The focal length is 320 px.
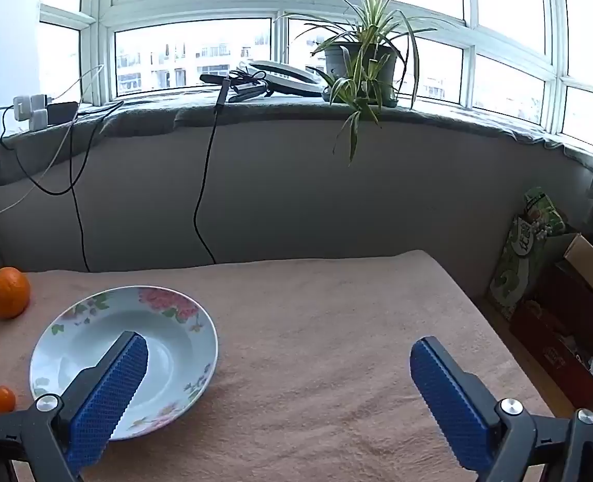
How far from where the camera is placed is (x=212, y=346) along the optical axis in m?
0.247

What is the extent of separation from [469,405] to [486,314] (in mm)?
792

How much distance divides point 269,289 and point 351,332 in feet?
0.364

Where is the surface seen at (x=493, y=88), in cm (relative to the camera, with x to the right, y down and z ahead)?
(101.1, -77.3, 125.7)

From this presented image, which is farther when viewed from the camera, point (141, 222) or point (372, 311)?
point (141, 222)

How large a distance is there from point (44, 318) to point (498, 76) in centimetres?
188.6

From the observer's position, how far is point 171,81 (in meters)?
1.098

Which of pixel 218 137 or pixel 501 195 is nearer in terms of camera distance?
pixel 218 137

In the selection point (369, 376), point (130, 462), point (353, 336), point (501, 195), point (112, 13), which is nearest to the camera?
point (130, 462)

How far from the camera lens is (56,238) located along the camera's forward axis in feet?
1.551

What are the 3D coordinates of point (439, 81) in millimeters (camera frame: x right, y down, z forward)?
(668, -731, 1236)

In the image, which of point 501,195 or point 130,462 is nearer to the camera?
point 130,462

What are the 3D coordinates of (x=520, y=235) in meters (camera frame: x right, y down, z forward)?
(0.533, -0.017, 0.620)

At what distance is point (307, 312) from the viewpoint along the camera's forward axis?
0.336 m

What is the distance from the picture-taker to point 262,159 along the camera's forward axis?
0.488 meters

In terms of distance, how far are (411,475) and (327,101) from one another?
56.7cm

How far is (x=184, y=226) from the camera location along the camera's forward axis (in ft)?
1.667

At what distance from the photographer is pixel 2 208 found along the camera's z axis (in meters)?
0.429

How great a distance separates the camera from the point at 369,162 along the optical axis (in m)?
0.525

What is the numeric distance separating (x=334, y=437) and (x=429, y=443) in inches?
2.99

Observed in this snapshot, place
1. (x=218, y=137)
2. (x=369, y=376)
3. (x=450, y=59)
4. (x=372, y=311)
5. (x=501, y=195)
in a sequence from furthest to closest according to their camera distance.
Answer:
(x=450, y=59) → (x=501, y=195) → (x=218, y=137) → (x=372, y=311) → (x=369, y=376)

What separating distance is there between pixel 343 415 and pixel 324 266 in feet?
0.717

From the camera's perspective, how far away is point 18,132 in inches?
16.94
